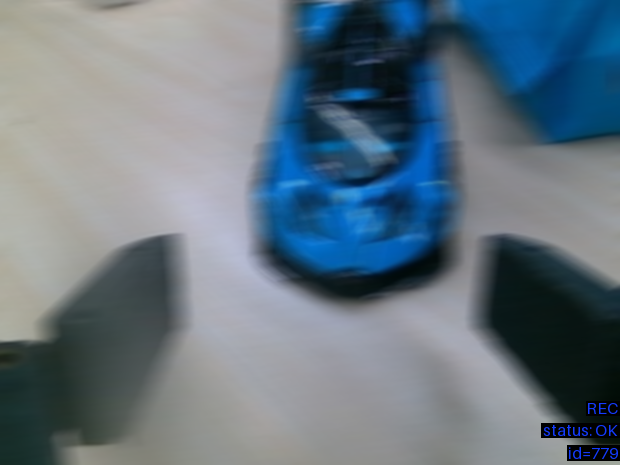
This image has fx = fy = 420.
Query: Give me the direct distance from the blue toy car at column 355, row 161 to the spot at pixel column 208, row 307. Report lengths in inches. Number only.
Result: 2.9
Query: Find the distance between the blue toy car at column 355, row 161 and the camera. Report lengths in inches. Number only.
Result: 5.8
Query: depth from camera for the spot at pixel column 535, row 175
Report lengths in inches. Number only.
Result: 6.5
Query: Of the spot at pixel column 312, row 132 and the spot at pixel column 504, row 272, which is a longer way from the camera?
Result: spot at pixel column 312, row 132
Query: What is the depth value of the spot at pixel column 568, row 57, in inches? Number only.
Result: 5.7
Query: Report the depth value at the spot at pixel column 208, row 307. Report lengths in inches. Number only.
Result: 5.9
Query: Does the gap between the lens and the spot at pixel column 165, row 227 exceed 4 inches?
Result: Yes.
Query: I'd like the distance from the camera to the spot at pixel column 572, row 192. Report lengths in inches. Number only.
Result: 6.3
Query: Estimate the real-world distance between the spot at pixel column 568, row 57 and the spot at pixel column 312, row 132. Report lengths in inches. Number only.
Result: 3.5
